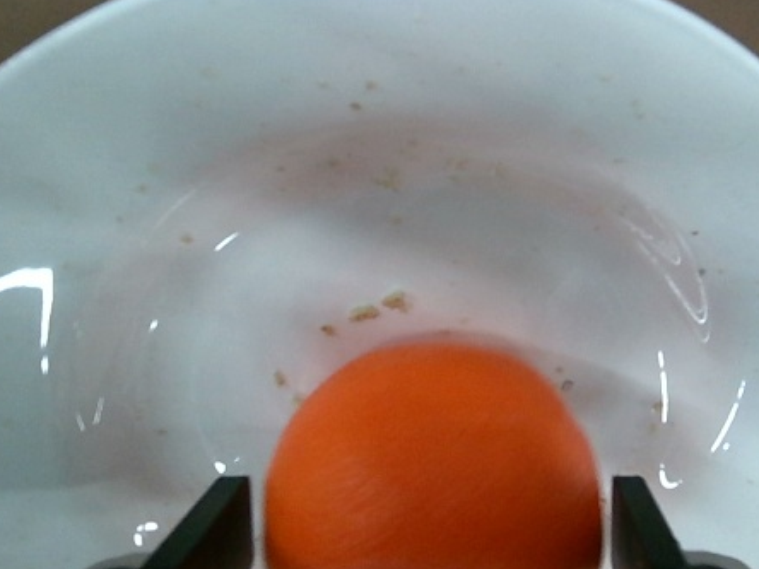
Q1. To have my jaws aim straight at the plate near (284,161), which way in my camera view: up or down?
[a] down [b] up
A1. b

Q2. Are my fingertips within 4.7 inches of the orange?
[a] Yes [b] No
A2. a

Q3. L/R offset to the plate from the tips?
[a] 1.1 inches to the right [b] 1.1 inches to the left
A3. b

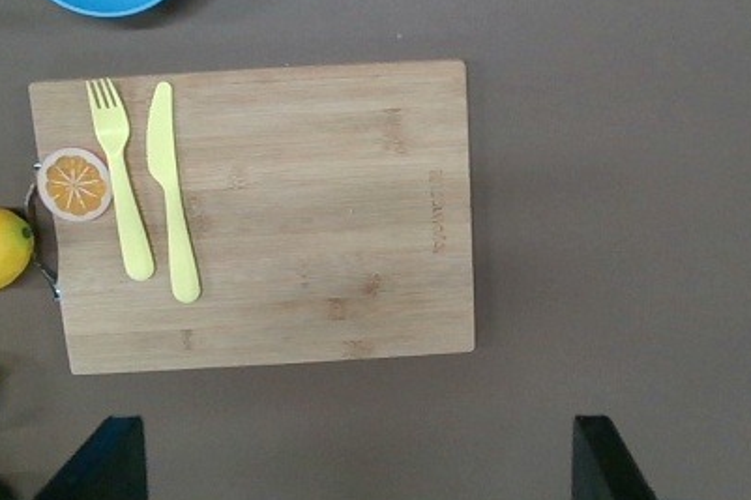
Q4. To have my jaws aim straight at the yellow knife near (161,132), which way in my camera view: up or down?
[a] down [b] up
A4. b

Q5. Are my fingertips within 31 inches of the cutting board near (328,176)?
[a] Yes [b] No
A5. a

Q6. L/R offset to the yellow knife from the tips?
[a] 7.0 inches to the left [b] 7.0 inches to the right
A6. a

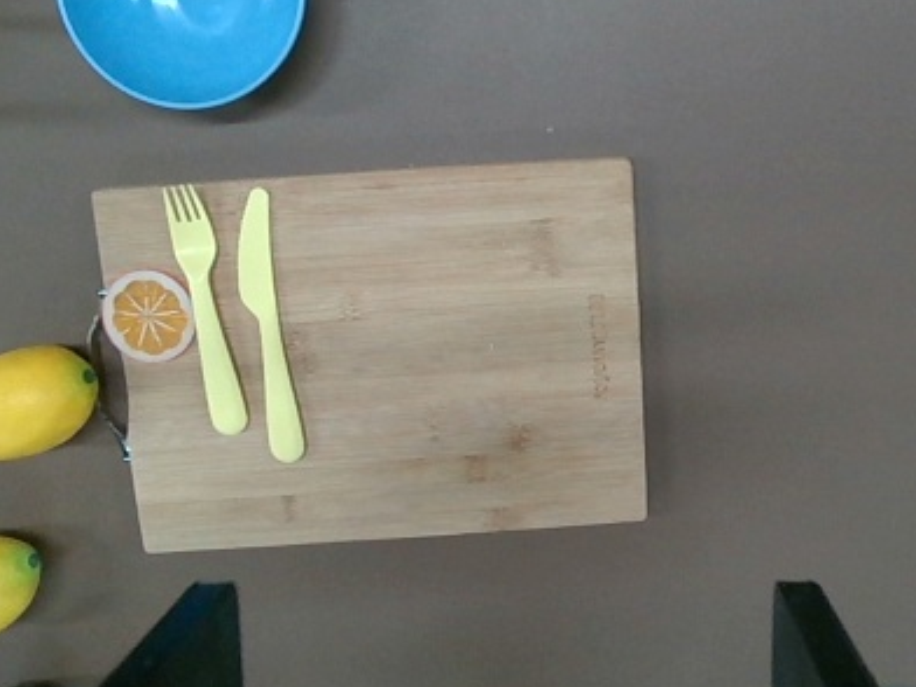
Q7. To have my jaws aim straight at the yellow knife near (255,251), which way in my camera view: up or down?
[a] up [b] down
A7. a

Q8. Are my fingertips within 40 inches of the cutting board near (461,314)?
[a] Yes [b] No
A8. a

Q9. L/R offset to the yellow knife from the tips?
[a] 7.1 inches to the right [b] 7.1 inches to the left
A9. b

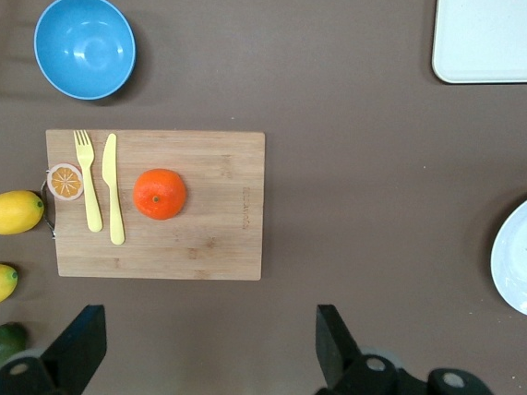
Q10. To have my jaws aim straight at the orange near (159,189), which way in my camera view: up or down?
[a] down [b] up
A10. b

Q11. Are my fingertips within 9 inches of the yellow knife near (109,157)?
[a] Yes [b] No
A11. b

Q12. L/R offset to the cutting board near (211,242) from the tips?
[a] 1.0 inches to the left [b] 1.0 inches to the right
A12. a

